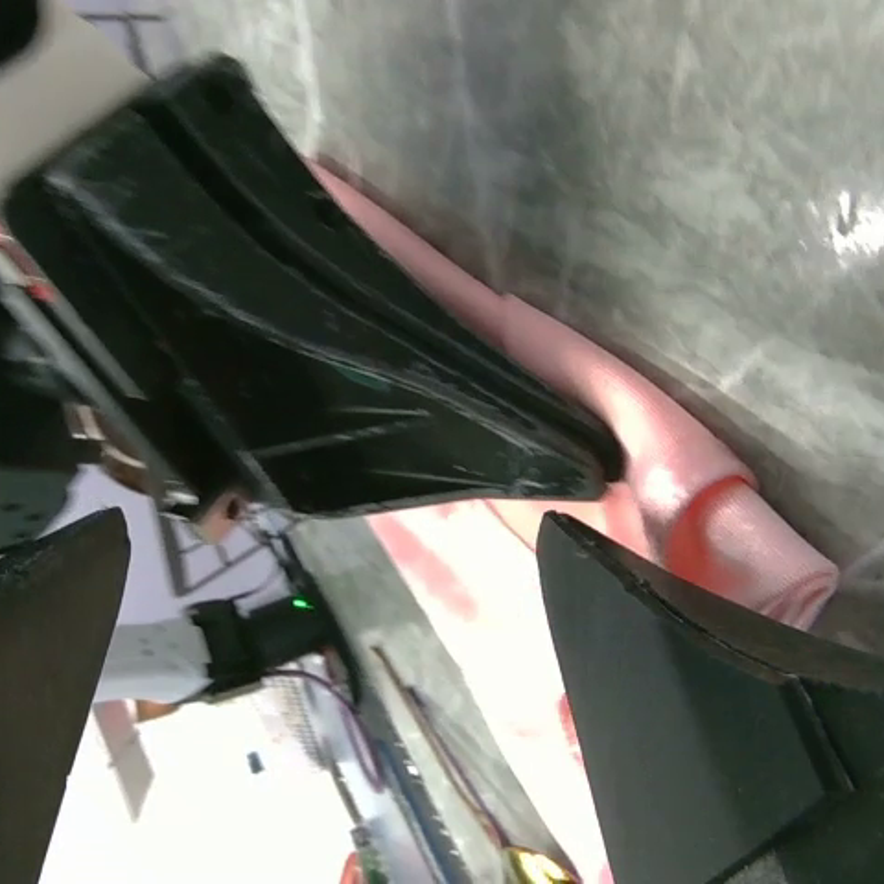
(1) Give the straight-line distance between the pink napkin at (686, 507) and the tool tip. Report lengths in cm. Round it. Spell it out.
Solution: seven centimetres
